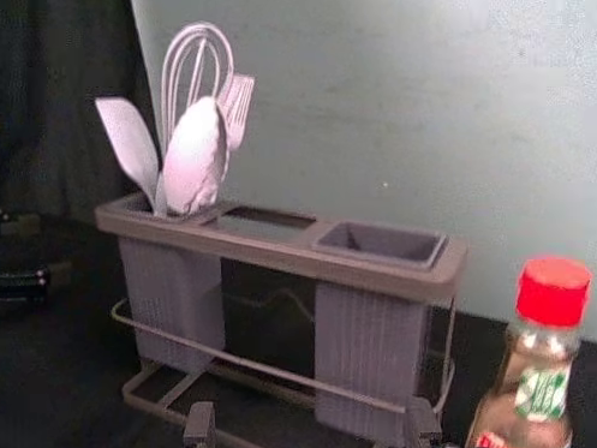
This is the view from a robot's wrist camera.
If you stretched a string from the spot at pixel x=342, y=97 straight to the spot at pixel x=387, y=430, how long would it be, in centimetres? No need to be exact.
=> 61
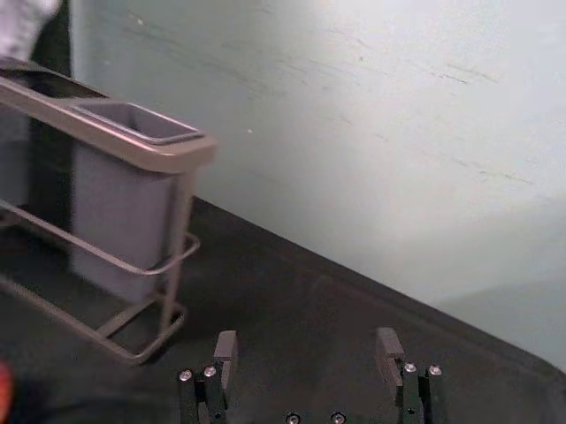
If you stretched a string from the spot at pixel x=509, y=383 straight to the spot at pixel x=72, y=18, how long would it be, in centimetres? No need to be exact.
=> 99
